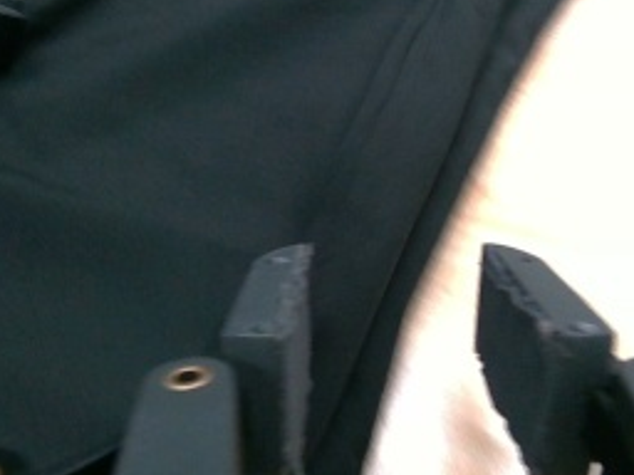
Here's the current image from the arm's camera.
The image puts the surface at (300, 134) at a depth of 7.1 inches.
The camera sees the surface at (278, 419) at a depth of 2.9 inches.
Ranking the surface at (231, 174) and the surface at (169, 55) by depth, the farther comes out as the surface at (169, 55).
